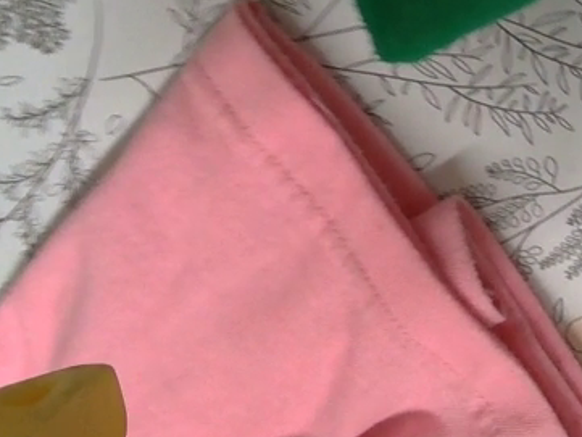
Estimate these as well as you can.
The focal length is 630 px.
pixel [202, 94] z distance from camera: 161 mm.
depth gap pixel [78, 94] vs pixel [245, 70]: 37 mm.
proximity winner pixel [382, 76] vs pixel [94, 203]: Pixel [382, 76].
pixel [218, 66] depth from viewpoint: 159 mm.
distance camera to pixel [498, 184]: 153 mm.
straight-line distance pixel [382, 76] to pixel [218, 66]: 42 mm.
